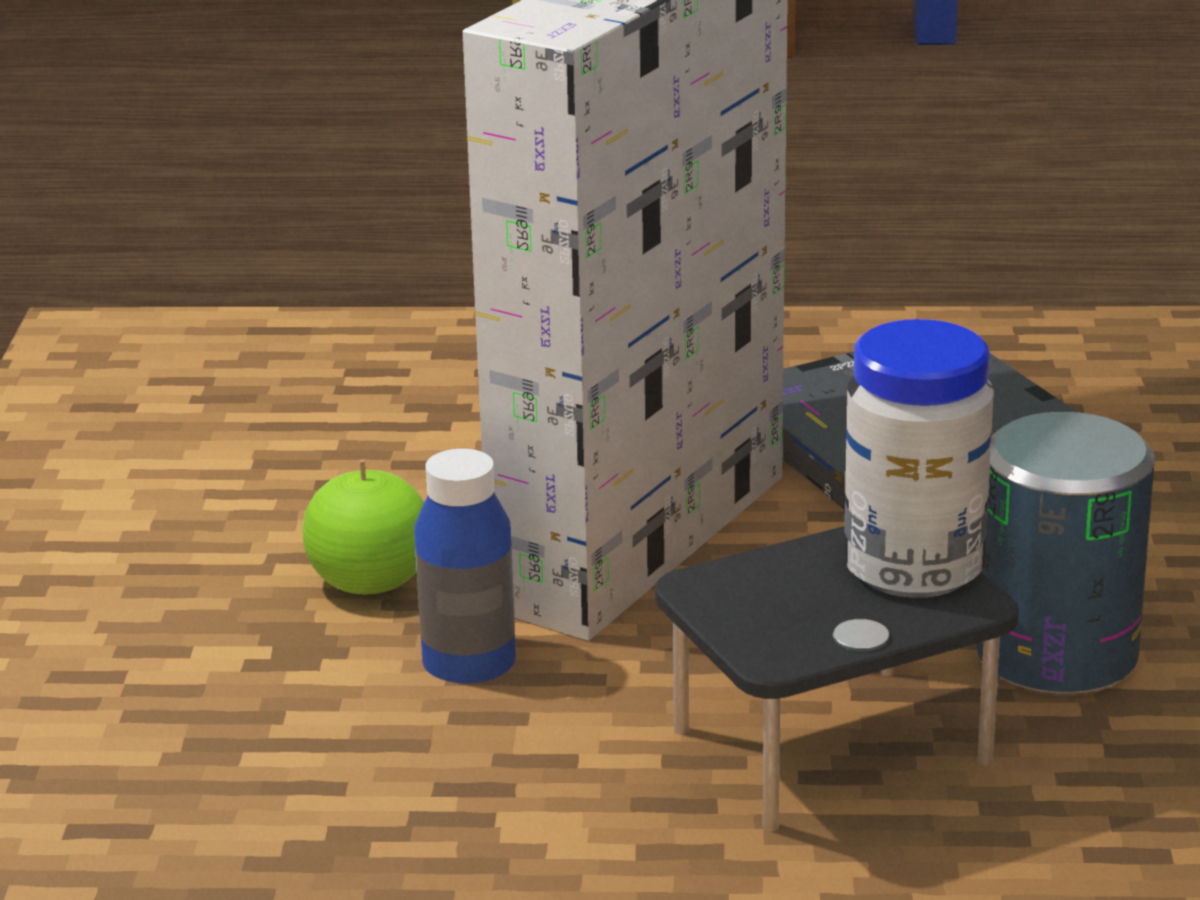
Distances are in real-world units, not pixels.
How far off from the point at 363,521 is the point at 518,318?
137 mm

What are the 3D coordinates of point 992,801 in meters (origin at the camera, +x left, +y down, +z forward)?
(-0.166, 0.149, 1.181)

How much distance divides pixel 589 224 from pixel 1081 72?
8.731 ft

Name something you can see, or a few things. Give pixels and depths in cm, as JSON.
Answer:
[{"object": "bottle", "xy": [464, 571], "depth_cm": 124.5}, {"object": "jar", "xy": [918, 457], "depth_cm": 114.4}]

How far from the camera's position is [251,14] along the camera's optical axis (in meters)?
4.046

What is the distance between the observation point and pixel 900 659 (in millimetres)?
1146

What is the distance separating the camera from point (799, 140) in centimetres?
355.7

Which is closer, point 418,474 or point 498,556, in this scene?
point 498,556

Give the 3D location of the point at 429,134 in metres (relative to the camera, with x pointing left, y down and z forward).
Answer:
(0.220, -0.408, 3.603)

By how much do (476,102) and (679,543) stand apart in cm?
26.4

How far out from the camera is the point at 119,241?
3.311 meters

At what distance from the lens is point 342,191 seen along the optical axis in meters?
3.436

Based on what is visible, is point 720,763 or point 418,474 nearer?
point 720,763

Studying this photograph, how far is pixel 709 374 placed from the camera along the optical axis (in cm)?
134.3

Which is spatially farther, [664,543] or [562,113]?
[664,543]

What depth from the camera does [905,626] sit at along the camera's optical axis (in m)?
1.161

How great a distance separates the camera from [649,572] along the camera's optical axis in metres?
1.338

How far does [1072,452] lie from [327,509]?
0.350m
